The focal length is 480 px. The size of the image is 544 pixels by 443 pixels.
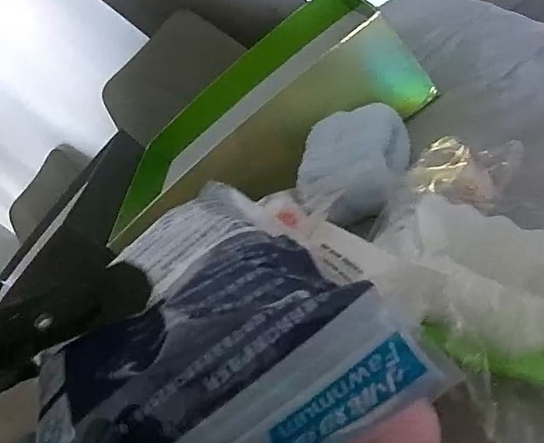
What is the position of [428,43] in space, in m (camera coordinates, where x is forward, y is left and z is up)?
(0.371, -0.134, 0.153)

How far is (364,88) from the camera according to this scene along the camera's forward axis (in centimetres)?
29.6

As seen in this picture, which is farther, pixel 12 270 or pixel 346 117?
pixel 12 270

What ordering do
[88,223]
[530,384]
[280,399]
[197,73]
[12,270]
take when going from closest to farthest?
[280,399]
[530,384]
[88,223]
[12,270]
[197,73]

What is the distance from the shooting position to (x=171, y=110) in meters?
1.336

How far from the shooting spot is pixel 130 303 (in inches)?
5.34

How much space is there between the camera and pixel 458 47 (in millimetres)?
334

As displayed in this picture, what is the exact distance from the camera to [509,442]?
0.122 metres

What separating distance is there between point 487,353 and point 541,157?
115 millimetres

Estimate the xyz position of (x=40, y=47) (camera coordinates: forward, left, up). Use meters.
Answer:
(1.293, 0.692, 0.575)

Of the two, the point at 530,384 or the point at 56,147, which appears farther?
the point at 56,147

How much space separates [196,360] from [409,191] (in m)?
0.142

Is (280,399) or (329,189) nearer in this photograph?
(280,399)

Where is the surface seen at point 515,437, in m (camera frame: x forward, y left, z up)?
(0.122, -0.077, -0.061)

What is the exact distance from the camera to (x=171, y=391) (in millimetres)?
109

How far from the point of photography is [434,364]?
0.098 m

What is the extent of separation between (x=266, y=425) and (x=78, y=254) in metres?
0.316

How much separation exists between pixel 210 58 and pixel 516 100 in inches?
44.88

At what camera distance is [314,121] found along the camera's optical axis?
1.016ft

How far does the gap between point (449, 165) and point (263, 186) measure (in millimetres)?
159

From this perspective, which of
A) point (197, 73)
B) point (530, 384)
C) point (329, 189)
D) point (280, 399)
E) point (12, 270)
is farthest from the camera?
point (197, 73)

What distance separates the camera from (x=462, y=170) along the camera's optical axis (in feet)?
0.654

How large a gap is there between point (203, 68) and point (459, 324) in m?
1.263
